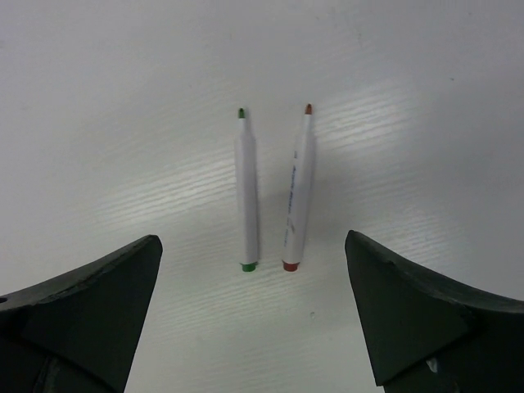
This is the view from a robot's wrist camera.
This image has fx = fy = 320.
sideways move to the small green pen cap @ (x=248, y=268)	left by 0.2 inches
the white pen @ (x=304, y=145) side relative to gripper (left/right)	right
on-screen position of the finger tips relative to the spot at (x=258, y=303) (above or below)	above
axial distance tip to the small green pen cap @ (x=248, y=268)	1.1 inches
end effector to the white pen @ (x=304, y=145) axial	3.3 inches
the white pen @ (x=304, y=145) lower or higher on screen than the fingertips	higher
